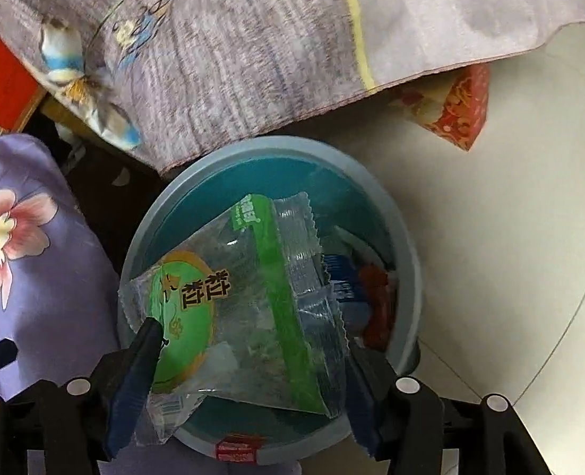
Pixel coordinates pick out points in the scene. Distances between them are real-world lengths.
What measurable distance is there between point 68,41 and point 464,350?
805 millimetres

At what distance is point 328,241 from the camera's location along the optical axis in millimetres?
271

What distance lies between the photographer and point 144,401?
0.079 meters

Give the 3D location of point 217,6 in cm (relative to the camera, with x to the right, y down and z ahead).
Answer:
(-6.0, -21.5, 24.1)

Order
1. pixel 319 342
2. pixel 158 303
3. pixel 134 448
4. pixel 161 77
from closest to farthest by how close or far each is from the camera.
pixel 319 342, pixel 158 303, pixel 134 448, pixel 161 77

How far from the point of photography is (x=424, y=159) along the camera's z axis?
642 mm

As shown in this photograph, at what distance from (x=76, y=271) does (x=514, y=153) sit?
76.7cm

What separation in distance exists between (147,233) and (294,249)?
8.05 inches

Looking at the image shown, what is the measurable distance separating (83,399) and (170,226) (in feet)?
0.746

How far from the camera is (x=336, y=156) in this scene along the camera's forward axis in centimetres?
21.1

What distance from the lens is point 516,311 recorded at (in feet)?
1.579

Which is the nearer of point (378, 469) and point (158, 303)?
point (158, 303)

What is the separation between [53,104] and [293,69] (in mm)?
467

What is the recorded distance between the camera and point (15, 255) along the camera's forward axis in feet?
0.739

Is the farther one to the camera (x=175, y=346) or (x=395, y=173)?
(x=395, y=173)

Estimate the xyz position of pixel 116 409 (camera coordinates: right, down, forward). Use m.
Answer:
(-0.041, 0.042, 0.062)

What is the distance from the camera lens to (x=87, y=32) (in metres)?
0.343

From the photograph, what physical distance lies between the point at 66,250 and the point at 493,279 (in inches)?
25.65

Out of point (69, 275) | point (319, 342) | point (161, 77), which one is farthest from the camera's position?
point (161, 77)

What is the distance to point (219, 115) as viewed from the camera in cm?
25.4

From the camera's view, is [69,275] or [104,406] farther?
[69,275]

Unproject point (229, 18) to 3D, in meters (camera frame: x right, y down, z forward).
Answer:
(-0.048, -0.194, 0.238)

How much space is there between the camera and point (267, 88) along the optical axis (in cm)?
24.6
